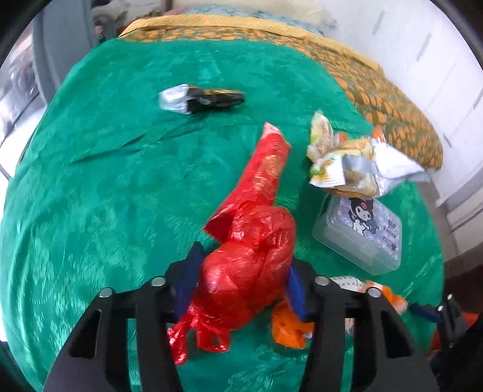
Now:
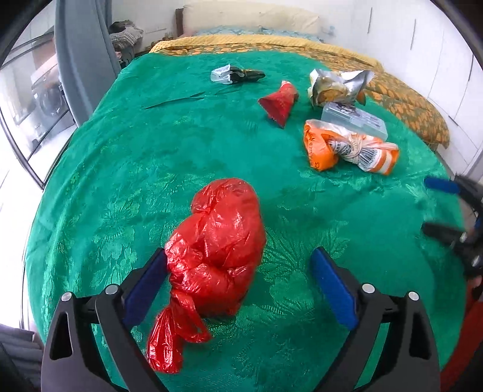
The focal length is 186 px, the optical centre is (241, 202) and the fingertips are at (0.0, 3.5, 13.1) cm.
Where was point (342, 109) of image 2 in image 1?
[356, 218]
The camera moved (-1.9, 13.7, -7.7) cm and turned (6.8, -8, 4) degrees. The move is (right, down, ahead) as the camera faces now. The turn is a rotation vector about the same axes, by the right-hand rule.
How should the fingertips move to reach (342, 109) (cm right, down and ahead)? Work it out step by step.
In image 1: (356, 218)
Lens distortion: too large to triangulate
Estimated depth ≈ 18.7 cm
Right of the camera ≈ 12.8 cm
Down from the camera ≈ -11.8 cm
Offset = (right, down, depth) − fingertips = (12.8, -11.8, 18.7) − (0.0, 3.5, 13.1) = (12.8, -15.3, 5.6) cm
Is that point where the fingertips would close? no
